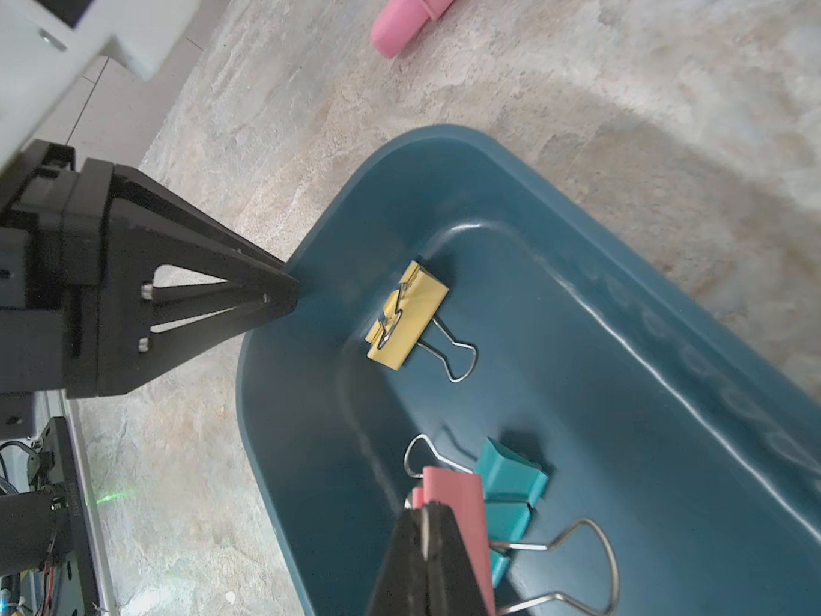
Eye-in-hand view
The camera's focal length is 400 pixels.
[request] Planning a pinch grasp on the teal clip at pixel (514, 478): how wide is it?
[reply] About 0.021 m.
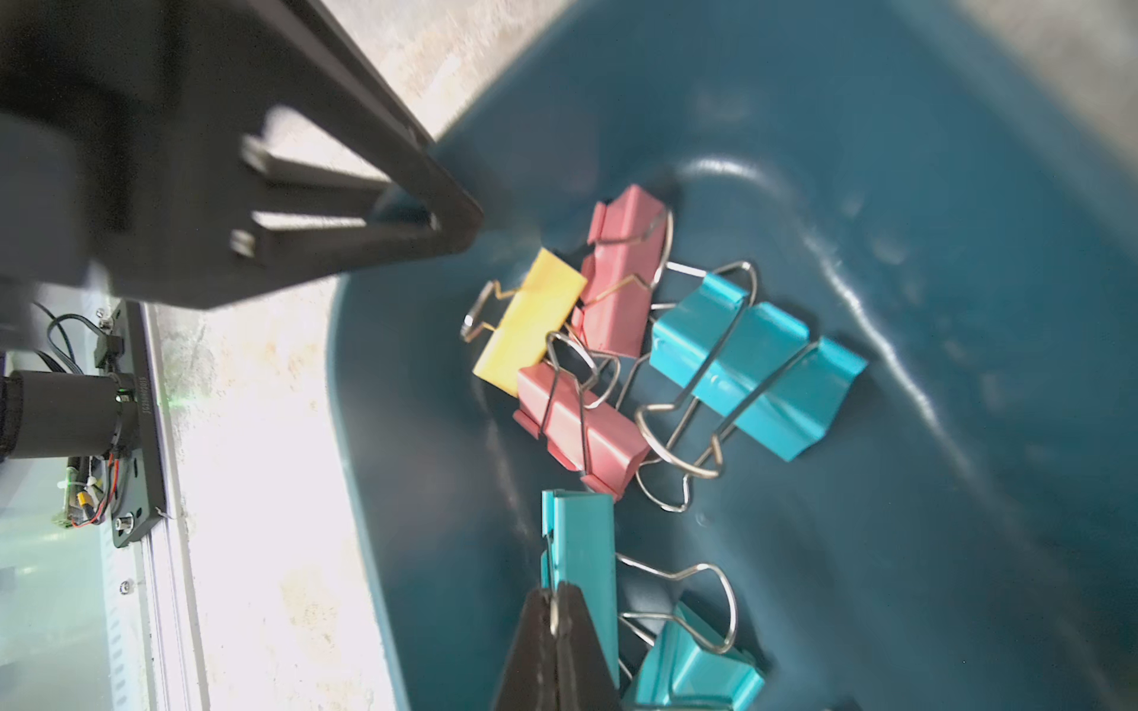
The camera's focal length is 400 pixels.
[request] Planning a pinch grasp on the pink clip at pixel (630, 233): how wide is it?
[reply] About 0.028 m.
